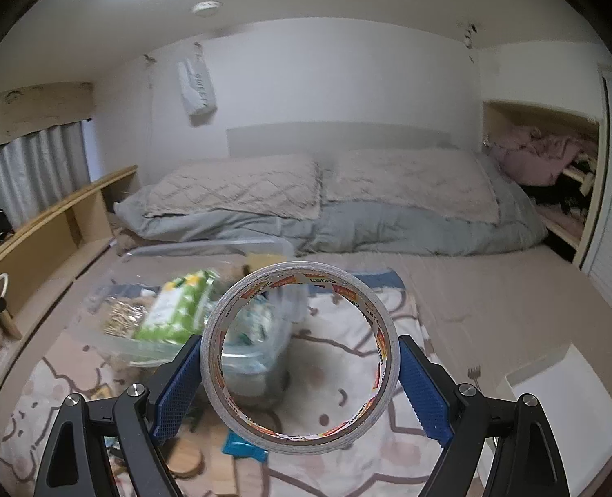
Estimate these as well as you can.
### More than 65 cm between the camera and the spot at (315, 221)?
yes

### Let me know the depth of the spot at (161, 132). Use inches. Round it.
42

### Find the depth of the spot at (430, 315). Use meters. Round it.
0.53

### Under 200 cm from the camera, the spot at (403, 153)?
yes

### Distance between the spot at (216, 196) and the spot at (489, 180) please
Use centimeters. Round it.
107

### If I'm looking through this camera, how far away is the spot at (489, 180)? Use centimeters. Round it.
81

